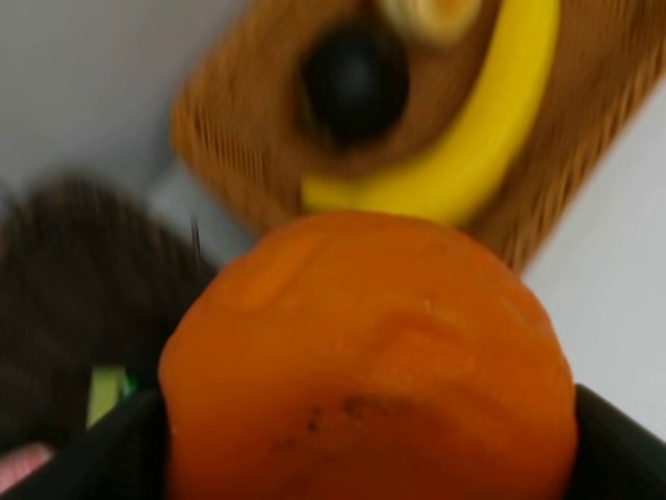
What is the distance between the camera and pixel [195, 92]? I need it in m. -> Pixel [195, 92] sits about 0.406 metres away.
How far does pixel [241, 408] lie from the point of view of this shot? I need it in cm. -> 9.2 centimetres from the camera.
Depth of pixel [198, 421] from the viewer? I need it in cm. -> Estimated at 9.5 centimetres.
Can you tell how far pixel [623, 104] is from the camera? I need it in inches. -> Somewhere near 13.6 inches.
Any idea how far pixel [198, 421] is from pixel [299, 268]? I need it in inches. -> approx 1.1 inches
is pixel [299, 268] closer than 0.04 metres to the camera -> No.
